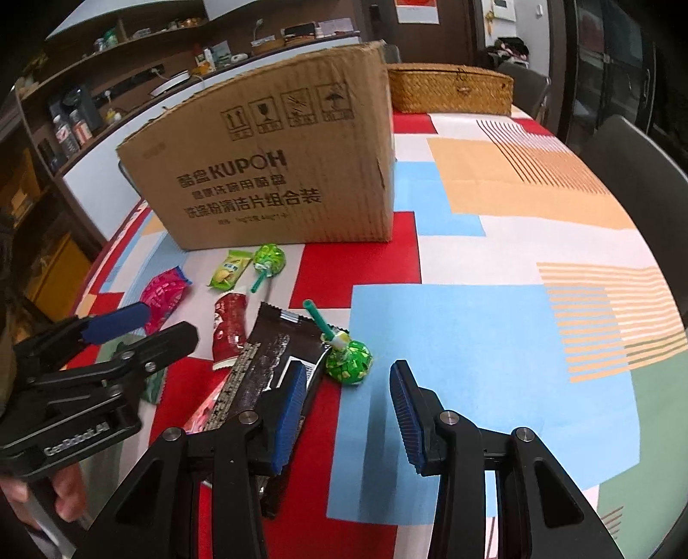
Can you tell if the point at x=191, y=304 is closer to the camera than the point at x=462, y=120?
a: Yes
b: No

a

Order the point at x=446, y=177 and the point at x=385, y=399 by distance to the camera: which is closest?
a: the point at x=385, y=399
b: the point at x=446, y=177

a

What is the distance between the camera and the point at x=245, y=134?
a: 9.5cm
b: 13.7cm

b

